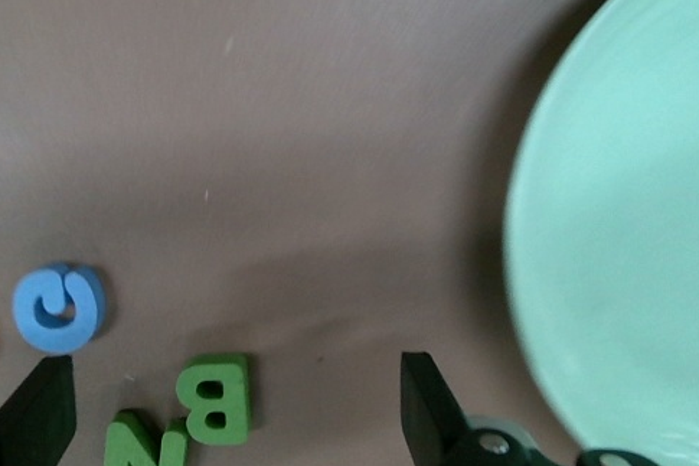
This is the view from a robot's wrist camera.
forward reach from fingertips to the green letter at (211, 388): 36 millimetres.
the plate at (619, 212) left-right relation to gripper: Right.
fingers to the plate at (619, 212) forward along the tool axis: 25 millimetres.
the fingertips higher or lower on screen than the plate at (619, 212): Lower.
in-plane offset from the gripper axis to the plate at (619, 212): 126 millimetres to the right, 40 millimetres up.
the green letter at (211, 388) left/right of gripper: Left.
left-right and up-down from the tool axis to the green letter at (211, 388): 12 millimetres to the left, 28 millimetres down.
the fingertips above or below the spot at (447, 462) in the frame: Above.
